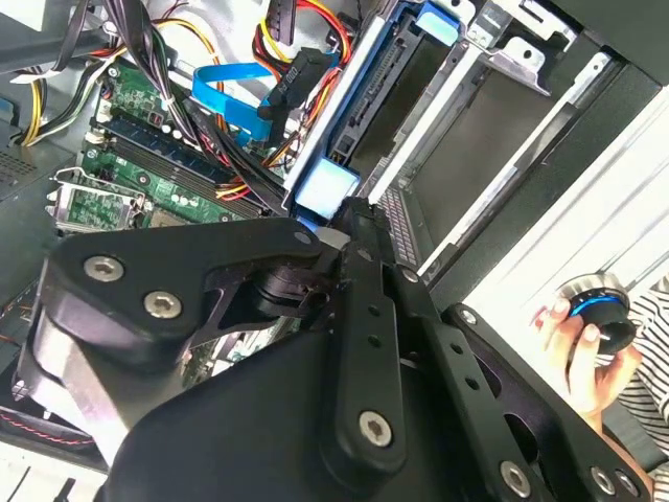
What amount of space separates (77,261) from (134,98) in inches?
11.57

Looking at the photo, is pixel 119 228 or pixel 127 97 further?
pixel 119 228

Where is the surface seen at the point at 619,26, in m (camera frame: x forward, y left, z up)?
(0.144, -0.100, 0.078)

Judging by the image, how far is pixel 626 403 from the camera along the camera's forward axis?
28.06 inches

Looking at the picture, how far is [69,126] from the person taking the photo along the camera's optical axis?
1.102 feet

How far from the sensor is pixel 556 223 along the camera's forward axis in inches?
15.03

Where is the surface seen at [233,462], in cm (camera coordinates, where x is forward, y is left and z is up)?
(5.6, 1.3, -2.9)

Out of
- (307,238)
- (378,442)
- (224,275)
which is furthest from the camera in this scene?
(307,238)

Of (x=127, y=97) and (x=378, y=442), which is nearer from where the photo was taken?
(x=378, y=442)

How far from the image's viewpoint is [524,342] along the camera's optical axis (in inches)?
17.54

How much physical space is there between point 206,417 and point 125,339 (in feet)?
0.058

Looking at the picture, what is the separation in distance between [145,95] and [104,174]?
0.076m

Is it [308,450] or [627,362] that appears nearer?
[308,450]

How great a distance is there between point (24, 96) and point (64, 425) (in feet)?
0.839

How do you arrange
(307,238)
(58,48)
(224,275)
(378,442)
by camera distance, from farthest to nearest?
(58,48)
(307,238)
(224,275)
(378,442)

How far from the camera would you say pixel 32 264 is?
368 mm

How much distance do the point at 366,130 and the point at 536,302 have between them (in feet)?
1.083

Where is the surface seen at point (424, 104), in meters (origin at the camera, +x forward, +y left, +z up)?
(0.181, -0.041, 0.064)

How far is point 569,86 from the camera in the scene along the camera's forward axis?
15.9 centimetres

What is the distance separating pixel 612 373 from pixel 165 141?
0.471 metres

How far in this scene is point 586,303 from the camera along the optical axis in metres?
0.393

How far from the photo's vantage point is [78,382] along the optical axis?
6.6 centimetres

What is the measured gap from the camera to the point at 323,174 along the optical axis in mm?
194
